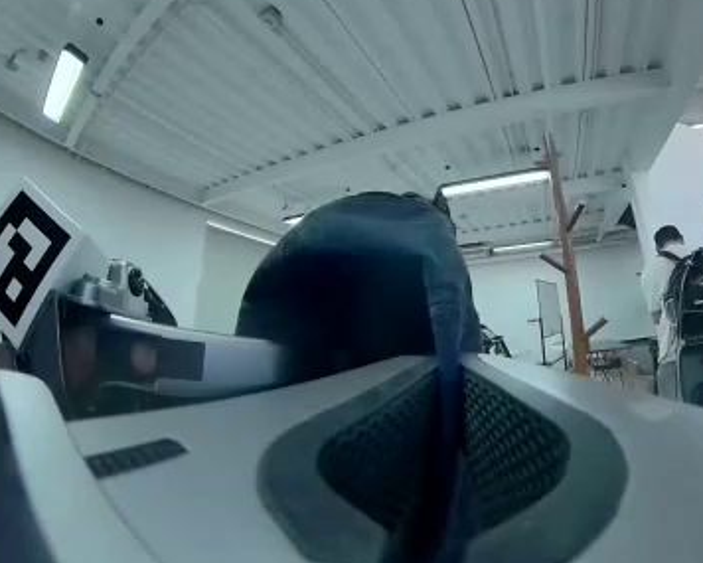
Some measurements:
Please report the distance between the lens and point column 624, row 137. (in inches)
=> The depth of point column 624, row 137 is 78.4 in.
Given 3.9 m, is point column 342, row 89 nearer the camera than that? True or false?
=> true
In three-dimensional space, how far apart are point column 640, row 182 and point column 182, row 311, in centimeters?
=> Straight-line distance, point column 640, row 182 to point column 182, row 311: 651.2 cm.
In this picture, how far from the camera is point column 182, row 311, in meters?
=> Measured from the camera, point column 182, row 311 is 4.636 m away.
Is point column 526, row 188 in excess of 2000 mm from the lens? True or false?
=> true
